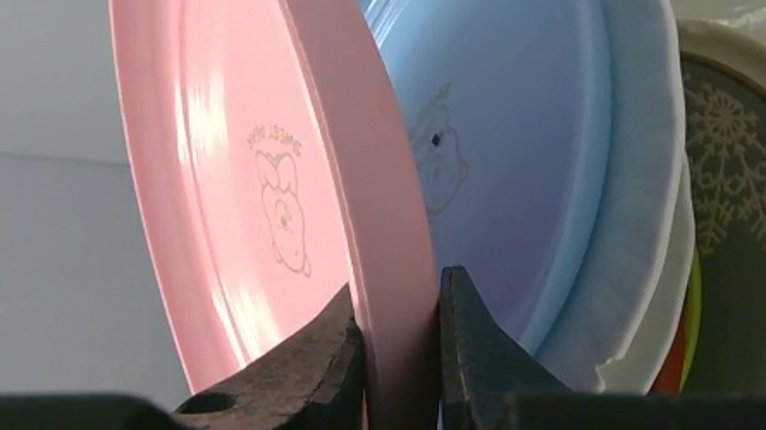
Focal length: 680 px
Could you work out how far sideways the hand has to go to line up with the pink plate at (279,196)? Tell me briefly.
It comes to 4.2 centimeters left.
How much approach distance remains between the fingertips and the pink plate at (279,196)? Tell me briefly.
Roughly 4.6 centimeters ahead of the tips.
